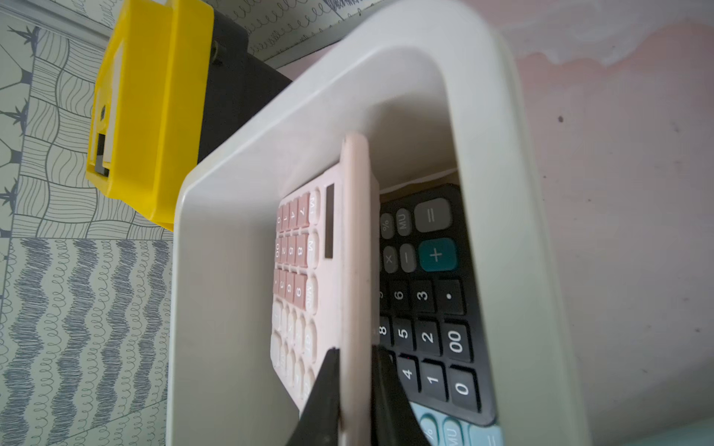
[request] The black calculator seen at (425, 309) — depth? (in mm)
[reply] 151 mm
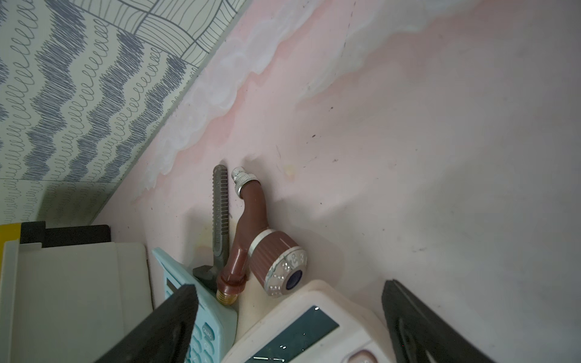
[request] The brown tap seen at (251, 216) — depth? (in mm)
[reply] 168 mm
